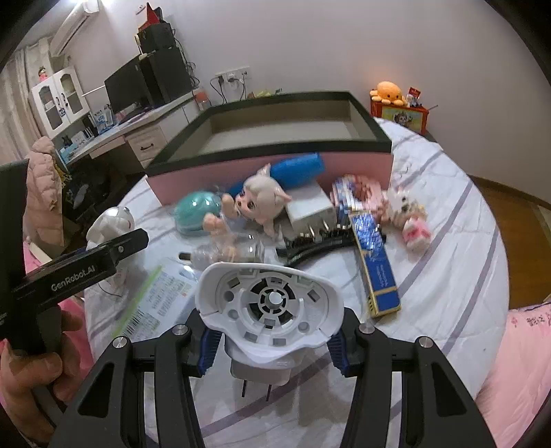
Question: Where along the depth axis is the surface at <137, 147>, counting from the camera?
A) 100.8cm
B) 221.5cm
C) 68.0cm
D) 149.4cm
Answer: A

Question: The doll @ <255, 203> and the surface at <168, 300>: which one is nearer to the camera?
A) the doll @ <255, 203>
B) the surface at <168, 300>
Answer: B

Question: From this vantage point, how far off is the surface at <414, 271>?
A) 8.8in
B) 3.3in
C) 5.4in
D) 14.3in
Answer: C

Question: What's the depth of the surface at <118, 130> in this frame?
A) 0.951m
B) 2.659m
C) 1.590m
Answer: A

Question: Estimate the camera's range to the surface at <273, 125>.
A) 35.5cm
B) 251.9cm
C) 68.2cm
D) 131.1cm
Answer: A

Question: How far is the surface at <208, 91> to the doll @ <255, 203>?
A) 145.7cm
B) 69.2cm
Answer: A

